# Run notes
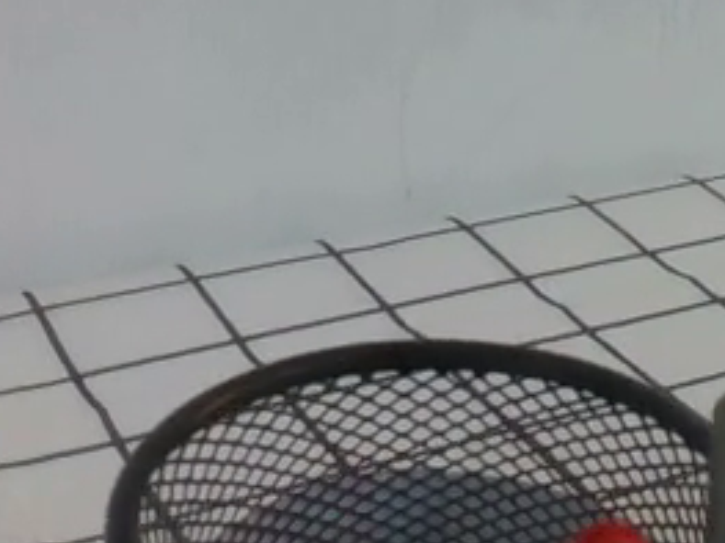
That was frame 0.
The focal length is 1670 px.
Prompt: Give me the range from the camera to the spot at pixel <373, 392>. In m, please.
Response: 0.278 metres

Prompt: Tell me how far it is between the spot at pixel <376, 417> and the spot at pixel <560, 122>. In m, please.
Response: 0.324 metres

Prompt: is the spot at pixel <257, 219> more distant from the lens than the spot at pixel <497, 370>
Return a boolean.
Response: True

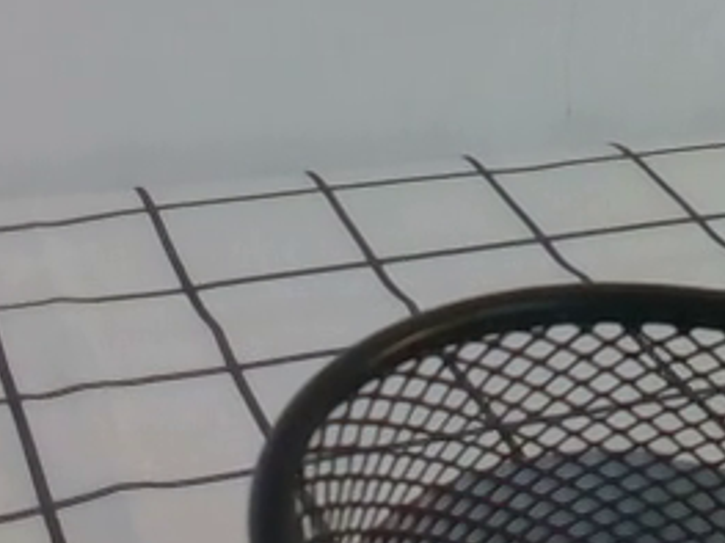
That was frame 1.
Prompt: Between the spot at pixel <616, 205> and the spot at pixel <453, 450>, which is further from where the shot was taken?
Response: The spot at pixel <616, 205>

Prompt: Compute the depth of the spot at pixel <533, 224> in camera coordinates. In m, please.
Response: 0.461 metres

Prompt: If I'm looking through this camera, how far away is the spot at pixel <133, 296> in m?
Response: 0.418 metres

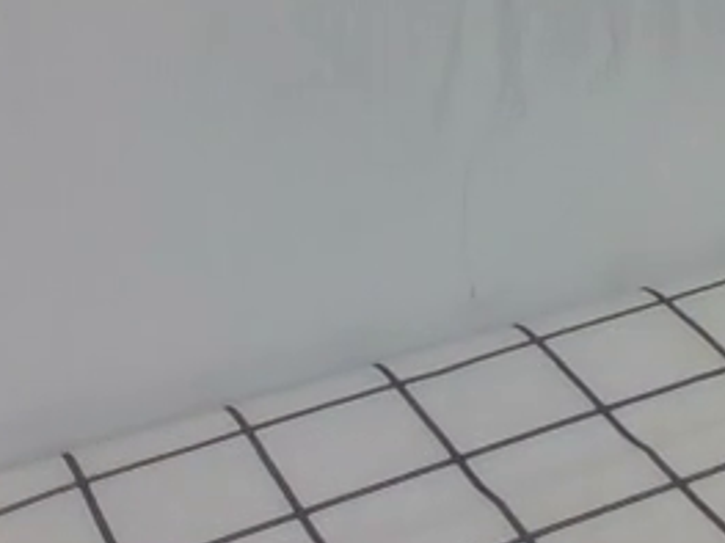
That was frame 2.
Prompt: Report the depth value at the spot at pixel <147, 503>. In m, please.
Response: 0.474 metres

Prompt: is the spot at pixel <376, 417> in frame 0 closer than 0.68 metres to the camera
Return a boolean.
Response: True

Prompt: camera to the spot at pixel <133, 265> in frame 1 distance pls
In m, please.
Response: 0.433 metres

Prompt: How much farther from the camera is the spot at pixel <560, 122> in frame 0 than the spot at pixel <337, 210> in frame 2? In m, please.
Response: 0.091 metres

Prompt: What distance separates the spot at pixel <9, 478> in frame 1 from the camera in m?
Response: 0.350 metres

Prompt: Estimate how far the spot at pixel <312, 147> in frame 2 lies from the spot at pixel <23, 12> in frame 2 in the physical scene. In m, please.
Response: 0.094 metres

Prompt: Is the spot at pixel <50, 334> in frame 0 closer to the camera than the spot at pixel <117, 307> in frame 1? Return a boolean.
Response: False

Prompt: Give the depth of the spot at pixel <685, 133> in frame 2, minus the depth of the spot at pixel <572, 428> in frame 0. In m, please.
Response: 0.259 metres

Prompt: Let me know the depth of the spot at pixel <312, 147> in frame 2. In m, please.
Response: 0.482 metres

